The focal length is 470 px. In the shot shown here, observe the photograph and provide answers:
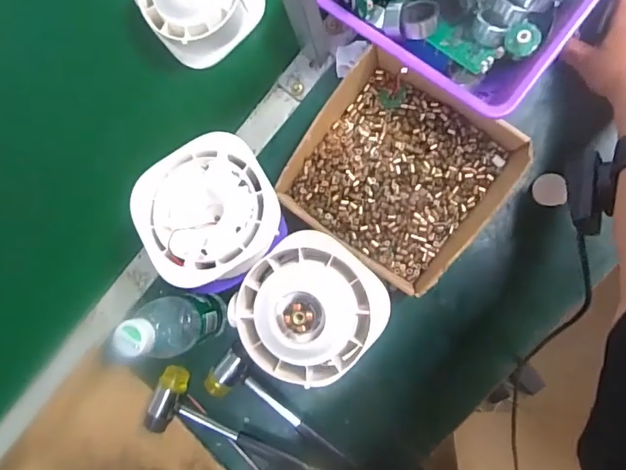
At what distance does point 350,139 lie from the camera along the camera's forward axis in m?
0.543

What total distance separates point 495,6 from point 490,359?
0.382 m

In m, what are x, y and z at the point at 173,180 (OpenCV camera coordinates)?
(-0.144, -0.056, 0.483)

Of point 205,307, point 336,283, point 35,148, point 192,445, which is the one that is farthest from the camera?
point 35,148

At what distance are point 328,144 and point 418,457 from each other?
14.72 inches

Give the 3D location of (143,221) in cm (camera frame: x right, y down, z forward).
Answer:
(-17.3, -1.4, 47.4)

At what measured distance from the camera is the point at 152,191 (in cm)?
47.9

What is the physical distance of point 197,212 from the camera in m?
0.486

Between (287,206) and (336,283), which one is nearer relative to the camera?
(336,283)

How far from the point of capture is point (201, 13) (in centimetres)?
55.5

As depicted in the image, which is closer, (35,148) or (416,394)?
(416,394)

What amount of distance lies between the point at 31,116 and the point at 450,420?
0.833 meters

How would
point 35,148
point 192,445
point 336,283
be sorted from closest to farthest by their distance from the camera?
point 336,283 < point 192,445 < point 35,148

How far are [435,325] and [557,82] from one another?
1.014ft

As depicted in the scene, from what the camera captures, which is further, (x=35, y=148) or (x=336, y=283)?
(x=35, y=148)

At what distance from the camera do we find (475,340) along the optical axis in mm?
550

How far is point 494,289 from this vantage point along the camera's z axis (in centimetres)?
55.4

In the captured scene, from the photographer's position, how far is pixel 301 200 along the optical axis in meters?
0.546

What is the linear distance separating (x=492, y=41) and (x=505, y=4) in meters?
0.035

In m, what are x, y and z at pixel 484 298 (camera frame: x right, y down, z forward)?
(0.205, 0.076, 0.555)

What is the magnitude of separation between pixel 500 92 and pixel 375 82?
0.139 m

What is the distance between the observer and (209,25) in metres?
0.558

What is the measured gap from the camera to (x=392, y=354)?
0.572m
